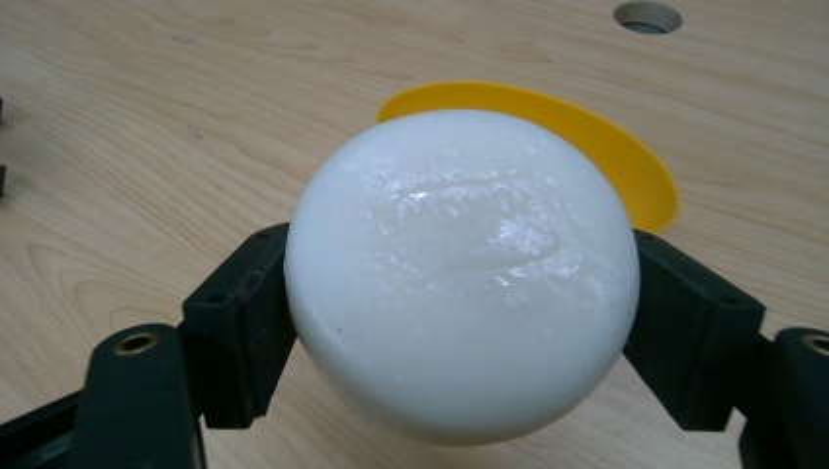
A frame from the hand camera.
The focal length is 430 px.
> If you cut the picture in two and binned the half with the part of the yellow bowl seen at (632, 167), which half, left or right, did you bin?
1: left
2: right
2
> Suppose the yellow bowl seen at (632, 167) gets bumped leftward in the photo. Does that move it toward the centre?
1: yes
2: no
1
